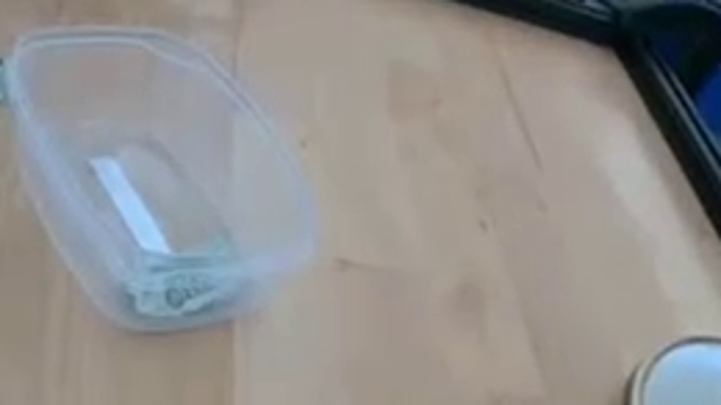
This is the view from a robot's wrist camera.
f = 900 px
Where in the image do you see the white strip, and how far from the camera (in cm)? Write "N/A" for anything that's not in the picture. [128, 192], 39 cm
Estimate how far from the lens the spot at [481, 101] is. 57 cm.
